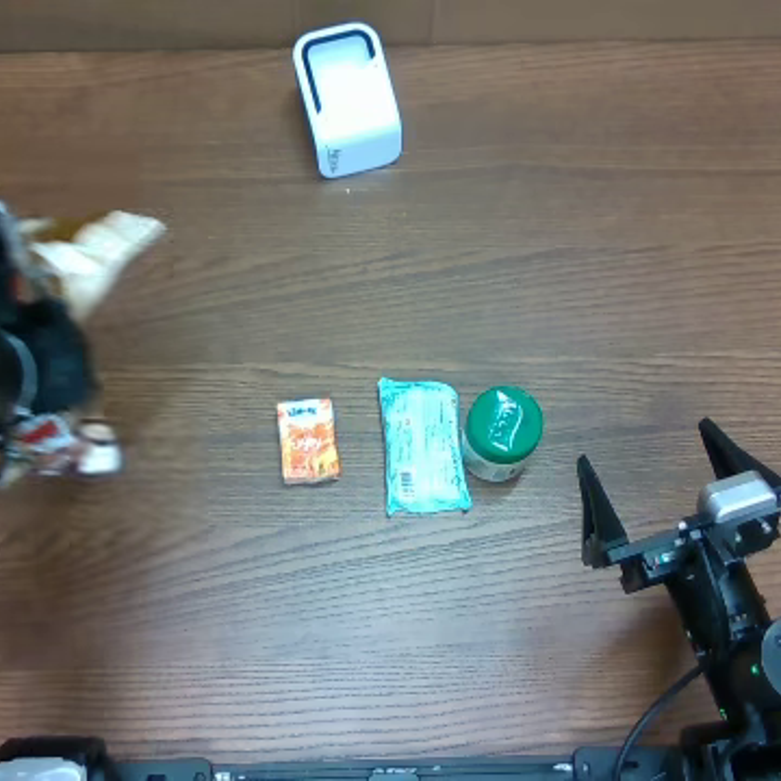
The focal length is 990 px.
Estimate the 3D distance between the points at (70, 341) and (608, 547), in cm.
38.5
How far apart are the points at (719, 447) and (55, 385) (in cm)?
48.2
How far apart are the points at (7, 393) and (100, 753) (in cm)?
31.0
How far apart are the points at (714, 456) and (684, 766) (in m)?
0.23
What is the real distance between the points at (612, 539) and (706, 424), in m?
0.13
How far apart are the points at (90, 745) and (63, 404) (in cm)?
25.9
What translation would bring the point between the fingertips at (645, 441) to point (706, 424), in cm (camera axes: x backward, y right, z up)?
0.2, 4.5, 1.3
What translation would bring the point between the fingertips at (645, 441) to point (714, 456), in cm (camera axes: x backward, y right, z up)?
-0.3, 5.4, -1.2
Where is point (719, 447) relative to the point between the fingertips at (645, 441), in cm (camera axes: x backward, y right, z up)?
0.1, 5.5, -0.5
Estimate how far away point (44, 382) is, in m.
0.59
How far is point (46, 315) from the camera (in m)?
0.59
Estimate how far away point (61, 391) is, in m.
0.59
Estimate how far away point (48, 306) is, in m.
0.59
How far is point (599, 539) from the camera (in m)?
0.69
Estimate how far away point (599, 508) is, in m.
0.71
